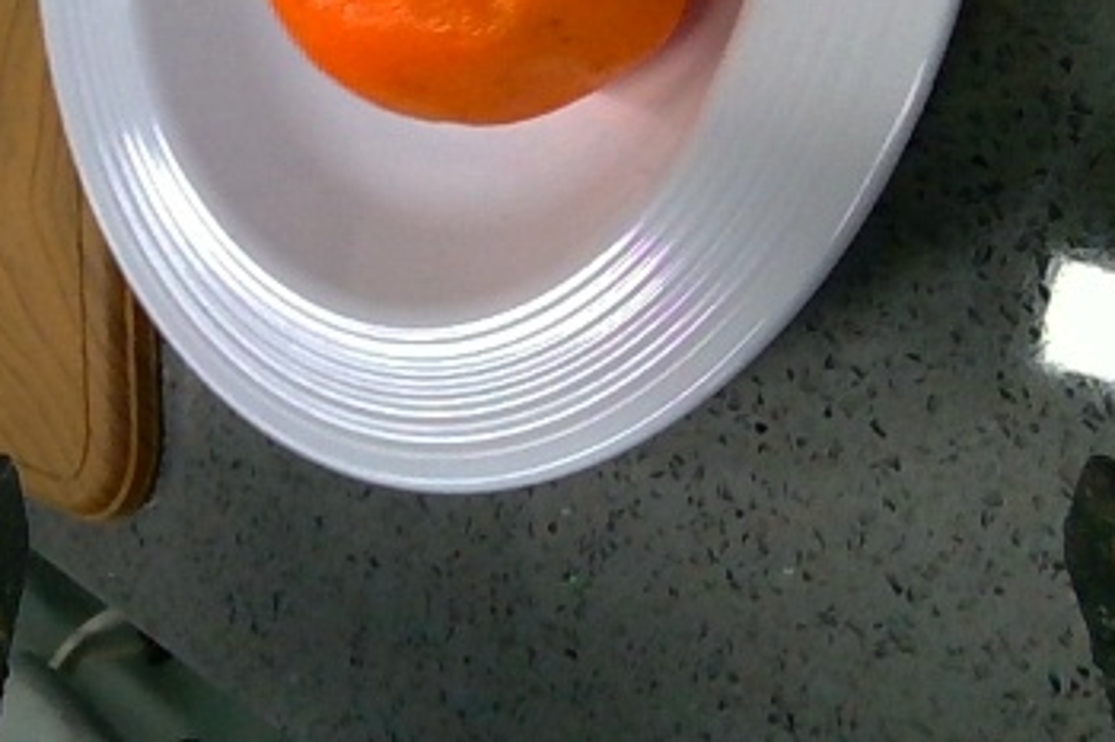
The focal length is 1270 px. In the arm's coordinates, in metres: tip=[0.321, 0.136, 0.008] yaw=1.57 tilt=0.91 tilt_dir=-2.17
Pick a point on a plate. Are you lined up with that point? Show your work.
Plate: at (798, 192)
Spot straight below the gripper: (1050, 339)
Error right in the image: about -0.021 m
Error up in the image: about 0.020 m
Image right, in the arm's axes = (cos(yaw), sin(yaw)) = (cos(1.57), sin(1.57)) = (0.001, 1.000)
Image up, in the arm's axes = (-sin(yaw), cos(yaw)) = (-1.000, 0.001)
Move = error right * image right + error up * image up = -0.021 * (0.001, 1.000) + 0.020 * (-1.000, 0.001) = (-0.020, -0.021) m
Goal = tip + move = (0.321, 0.136) + (-0.020, -0.021) = (0.301, 0.115) m
Distance to move = sqrt((-0.020)^2 + (-0.021)^2) = 0.029 m
Lined up (within 0.02 m)? 0.029 >= 0.02, so no
